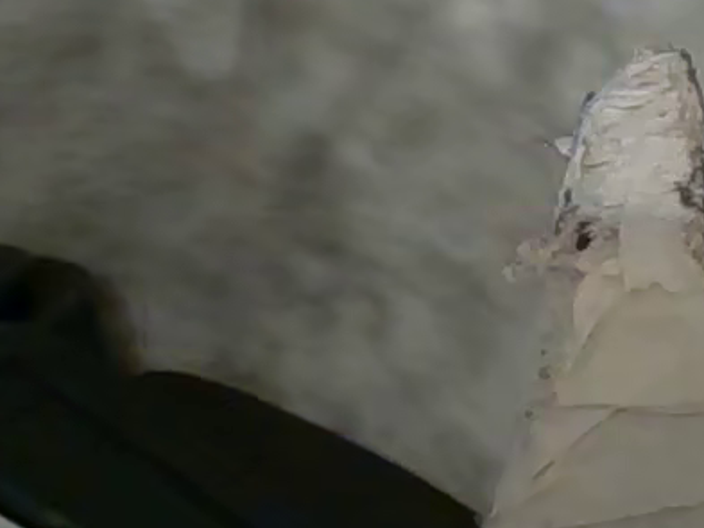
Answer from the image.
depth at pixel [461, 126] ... 20.7 inches
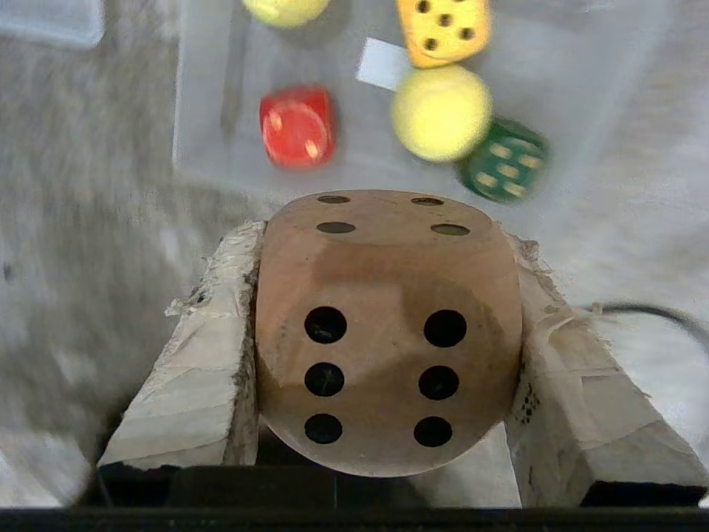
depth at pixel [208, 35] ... 13.7 inches
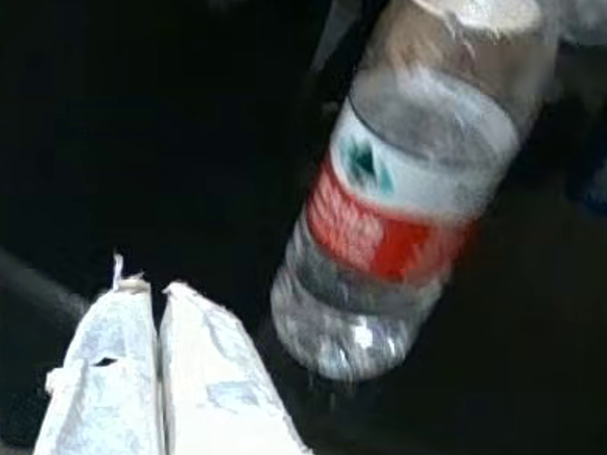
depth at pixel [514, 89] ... 15.1 inches
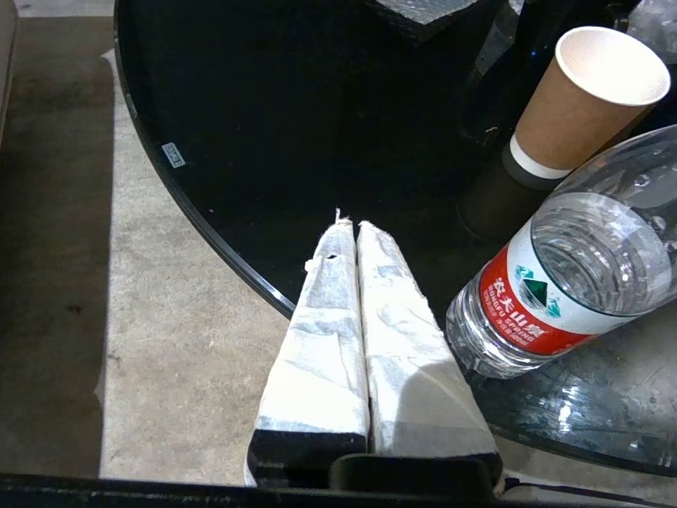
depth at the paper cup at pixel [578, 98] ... 12.7 inches
